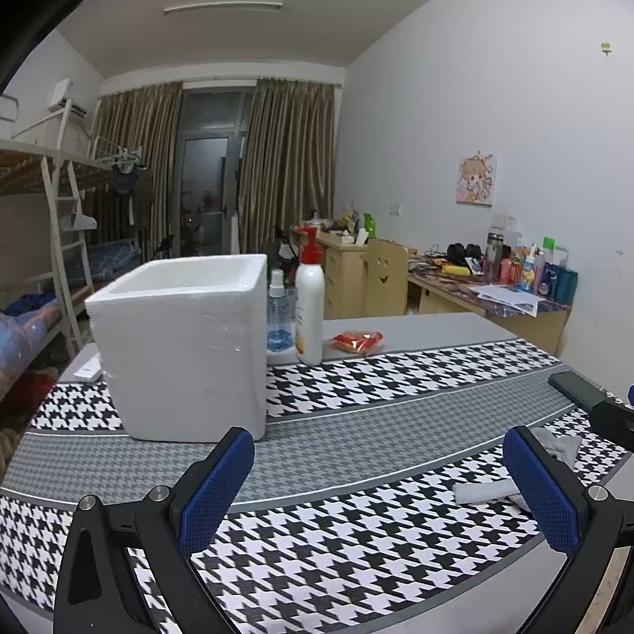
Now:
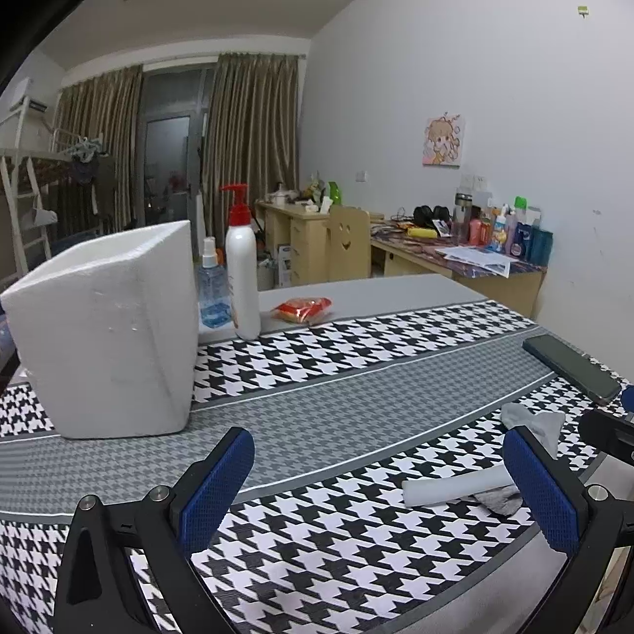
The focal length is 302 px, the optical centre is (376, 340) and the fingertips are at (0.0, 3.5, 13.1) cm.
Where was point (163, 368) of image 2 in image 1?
[255, 385]
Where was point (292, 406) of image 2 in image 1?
[357, 424]
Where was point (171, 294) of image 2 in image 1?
[259, 321]
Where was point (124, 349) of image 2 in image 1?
[222, 366]
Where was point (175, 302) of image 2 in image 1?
[260, 328]
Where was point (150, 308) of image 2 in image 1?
[255, 334]
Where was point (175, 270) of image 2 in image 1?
[261, 300]
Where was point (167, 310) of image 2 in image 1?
[260, 335]
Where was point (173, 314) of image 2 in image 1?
[259, 338]
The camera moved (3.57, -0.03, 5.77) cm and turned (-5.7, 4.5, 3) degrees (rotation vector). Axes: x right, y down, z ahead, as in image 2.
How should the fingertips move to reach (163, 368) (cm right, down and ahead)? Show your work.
In image 1: (255, 385)
Lens distortion: too large to triangulate
Depth: about 18.3 cm
Right of the camera: about -15.8 cm
Down from the camera: about 2.0 cm
Offset = (right, down, depth) - fingertips = (-15.8, 2.0, 18.3) - (0.0, 3.5, 13.1) = (-15.8, -1.5, 5.2) cm
Would the fingertips close on that exact spot? no
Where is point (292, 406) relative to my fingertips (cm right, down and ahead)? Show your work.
In image 1: (357, 424)
Lens distortion: too large to triangulate
Depth: about 26.1 cm
Right of the camera: about -7.6 cm
Down from the camera: about 5.9 cm
Offset = (right, down, depth) - fingertips = (-7.6, 5.9, 26.1) - (0.0, 3.5, 13.1) = (-7.6, 2.4, 13.0) cm
Would the fingertips close on that exact spot? no
